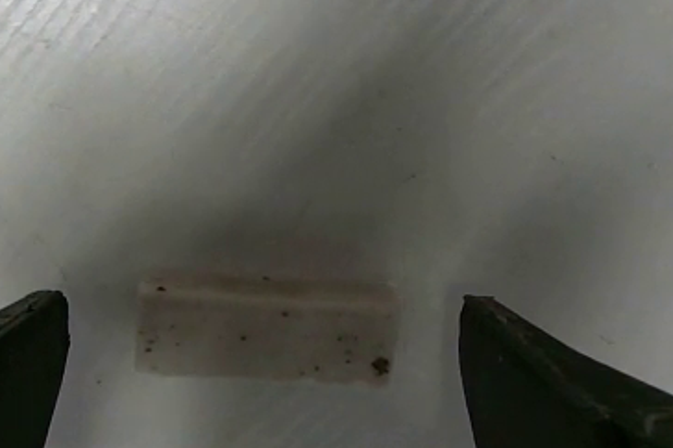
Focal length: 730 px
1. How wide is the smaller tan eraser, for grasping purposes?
The smaller tan eraser is approximately 2.1 cm in width.
